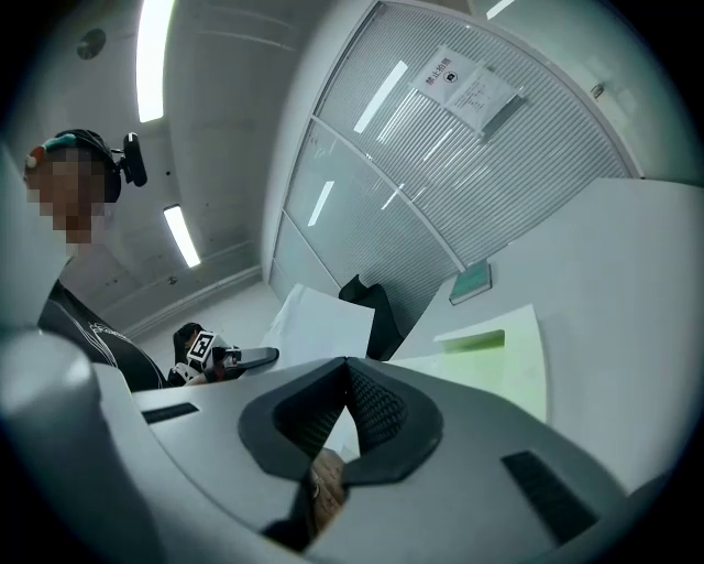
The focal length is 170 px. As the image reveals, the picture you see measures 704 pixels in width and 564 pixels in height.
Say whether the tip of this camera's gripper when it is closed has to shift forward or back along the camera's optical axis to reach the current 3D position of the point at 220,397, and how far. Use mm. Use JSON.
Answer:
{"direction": "back", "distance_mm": 53}

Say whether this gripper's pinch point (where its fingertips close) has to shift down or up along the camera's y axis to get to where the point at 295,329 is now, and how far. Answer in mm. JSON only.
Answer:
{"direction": "down", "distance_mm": 50}

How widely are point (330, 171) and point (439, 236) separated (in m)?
1.009

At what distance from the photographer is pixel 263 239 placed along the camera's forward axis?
9.108 ft

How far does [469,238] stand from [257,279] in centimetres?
411.5

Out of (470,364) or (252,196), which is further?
(252,196)

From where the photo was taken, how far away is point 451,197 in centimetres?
77.1

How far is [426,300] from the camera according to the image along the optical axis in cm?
116.0

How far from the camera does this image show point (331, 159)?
46.59 inches

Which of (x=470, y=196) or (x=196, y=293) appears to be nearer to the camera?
(x=470, y=196)

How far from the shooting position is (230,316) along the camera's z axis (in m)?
3.101

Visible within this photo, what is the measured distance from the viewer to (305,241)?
1.918 meters

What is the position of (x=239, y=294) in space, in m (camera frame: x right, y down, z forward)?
(-2.545, 0.364, 3.379)

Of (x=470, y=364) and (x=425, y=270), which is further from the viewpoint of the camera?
(x=425, y=270)

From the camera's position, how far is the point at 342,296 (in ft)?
4.863

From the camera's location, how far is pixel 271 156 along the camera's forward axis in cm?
168.8

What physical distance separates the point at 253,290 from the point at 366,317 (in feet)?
12.976

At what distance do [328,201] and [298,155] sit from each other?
60.2 cm

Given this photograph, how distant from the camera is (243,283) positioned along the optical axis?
138.94 inches

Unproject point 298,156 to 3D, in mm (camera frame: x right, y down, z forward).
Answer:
(-518, -1210, 1401)

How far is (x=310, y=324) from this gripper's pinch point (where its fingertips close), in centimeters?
23.7

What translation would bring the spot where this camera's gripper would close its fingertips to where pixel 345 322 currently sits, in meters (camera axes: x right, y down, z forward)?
(-0.003, 0.036, 0.228)

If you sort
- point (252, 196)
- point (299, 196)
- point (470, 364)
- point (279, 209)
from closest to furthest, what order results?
1. point (470, 364)
2. point (299, 196)
3. point (279, 209)
4. point (252, 196)

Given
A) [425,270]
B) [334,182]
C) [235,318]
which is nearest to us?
[425,270]

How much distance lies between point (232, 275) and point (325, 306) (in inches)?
144.77

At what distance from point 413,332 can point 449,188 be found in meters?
0.767

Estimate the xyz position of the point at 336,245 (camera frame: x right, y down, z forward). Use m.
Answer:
(-0.143, -0.325, 1.585)
